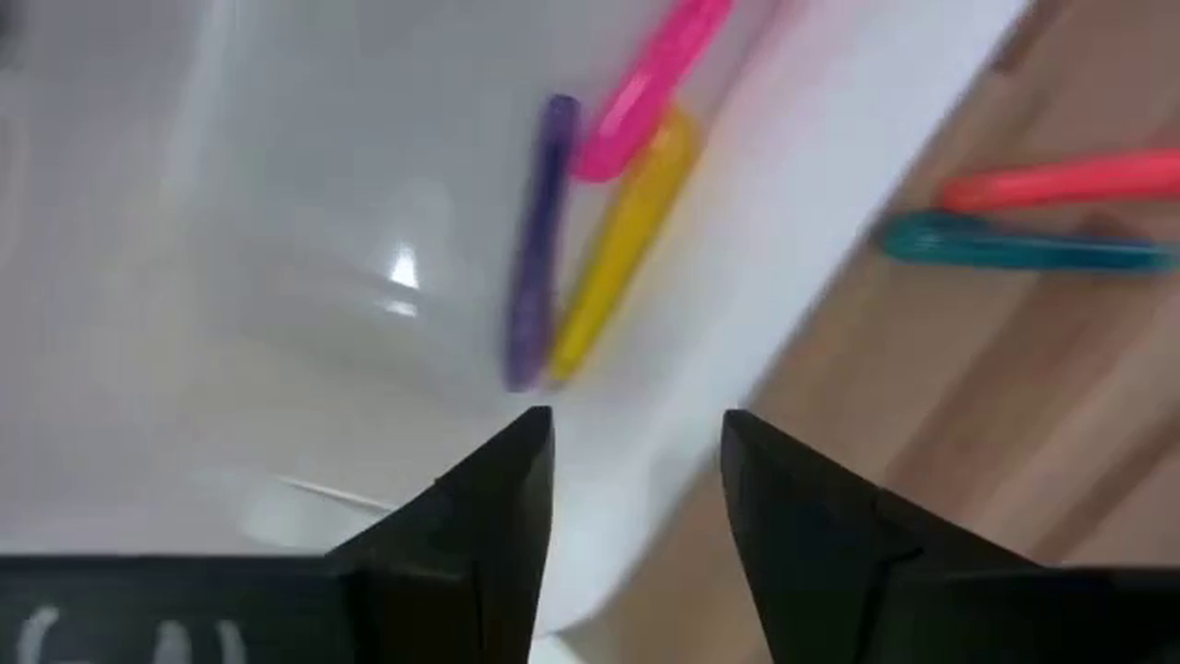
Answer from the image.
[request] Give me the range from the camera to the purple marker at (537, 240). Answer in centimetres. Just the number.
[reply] 18
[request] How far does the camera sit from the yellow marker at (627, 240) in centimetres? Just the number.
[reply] 18
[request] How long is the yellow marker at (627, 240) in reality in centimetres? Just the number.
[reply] 9
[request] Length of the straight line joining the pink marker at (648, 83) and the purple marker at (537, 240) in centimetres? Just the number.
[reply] 5
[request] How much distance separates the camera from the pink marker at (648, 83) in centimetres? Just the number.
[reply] 16
